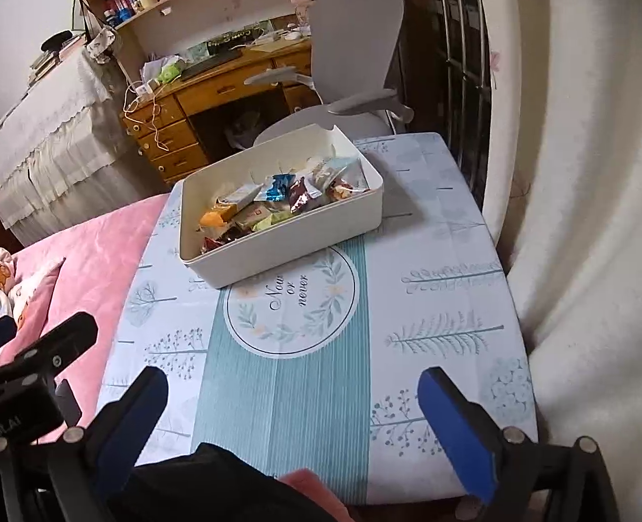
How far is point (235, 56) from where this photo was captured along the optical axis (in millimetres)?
1215

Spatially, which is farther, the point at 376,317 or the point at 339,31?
the point at 339,31

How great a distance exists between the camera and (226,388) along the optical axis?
1.237 ft

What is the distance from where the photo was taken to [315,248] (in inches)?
18.75

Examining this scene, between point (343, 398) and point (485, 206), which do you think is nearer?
point (343, 398)

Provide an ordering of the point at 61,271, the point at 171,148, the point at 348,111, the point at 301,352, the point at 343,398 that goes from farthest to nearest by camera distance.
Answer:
the point at 171,148
the point at 61,271
the point at 348,111
the point at 301,352
the point at 343,398

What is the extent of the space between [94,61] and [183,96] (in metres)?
0.644

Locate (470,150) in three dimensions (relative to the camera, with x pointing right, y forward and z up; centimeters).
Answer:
(48.1, 86.1, 35.6)

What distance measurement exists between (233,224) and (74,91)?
1583 mm

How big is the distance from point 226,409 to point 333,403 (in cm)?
14.2

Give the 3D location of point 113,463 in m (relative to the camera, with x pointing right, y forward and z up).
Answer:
(-0.060, 0.060, -0.060)

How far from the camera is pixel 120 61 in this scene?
1168 mm

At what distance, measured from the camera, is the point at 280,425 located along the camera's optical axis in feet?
1.101

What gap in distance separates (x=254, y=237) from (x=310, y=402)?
0.230 m

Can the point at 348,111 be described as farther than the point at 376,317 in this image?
Yes

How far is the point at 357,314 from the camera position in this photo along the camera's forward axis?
0.409 m

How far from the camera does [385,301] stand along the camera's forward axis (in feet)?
1.352

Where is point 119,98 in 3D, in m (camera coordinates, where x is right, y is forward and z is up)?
(-1.101, 1.284, 0.947)

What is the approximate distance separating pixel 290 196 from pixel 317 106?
0.938 metres

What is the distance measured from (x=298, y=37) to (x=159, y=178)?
1.136 meters

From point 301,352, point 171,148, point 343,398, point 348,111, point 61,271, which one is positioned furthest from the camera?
point 171,148

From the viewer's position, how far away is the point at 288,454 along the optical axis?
1.020 ft

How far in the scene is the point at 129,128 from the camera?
1.278 metres
